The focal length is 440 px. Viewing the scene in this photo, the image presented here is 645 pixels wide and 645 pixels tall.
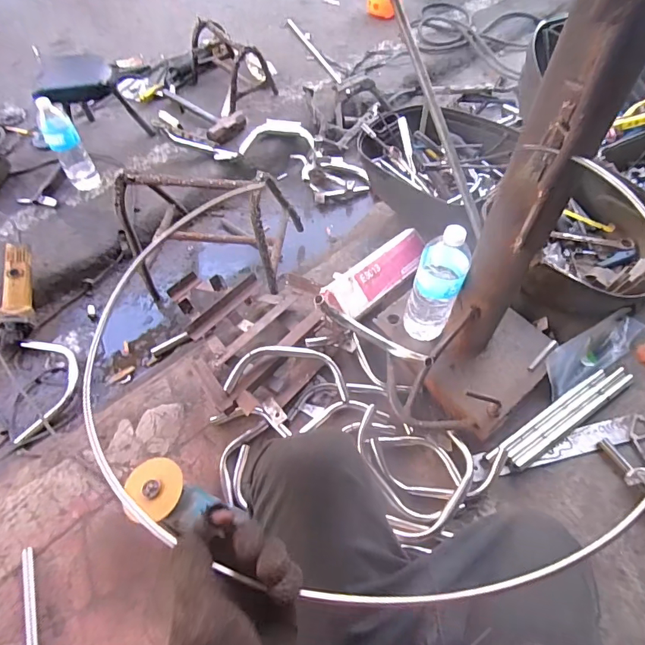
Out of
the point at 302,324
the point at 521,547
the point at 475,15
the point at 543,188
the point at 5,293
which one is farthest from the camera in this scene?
the point at 475,15

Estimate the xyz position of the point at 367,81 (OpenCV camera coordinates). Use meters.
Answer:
(0.162, -0.858, 1.558)

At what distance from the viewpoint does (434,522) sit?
714 mm

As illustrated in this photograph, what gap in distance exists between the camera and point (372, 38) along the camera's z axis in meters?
1.795

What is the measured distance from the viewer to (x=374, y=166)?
1082 millimetres

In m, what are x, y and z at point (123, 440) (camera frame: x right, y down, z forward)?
(-0.363, 0.216, 0.820)

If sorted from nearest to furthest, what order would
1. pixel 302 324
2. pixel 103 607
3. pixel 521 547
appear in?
pixel 521 547
pixel 103 607
pixel 302 324

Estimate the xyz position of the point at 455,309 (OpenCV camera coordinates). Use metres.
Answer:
(0.240, -0.024, 0.794)

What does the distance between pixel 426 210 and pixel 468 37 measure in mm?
1196

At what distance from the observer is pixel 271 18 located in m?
1.862

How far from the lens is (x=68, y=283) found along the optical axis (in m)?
1.154

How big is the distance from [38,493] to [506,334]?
0.899 m

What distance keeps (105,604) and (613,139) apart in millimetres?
1487

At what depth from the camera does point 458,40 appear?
5.768ft

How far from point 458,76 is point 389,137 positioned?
0.886 metres

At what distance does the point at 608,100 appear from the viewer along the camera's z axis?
0.420 m

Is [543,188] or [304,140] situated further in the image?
[304,140]

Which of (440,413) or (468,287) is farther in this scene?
(440,413)

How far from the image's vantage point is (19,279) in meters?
1.100

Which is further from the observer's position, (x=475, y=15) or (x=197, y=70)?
(x=475, y=15)

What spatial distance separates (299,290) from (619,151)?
0.944 meters

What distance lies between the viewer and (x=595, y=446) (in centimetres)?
78.7

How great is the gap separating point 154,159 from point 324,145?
542 mm
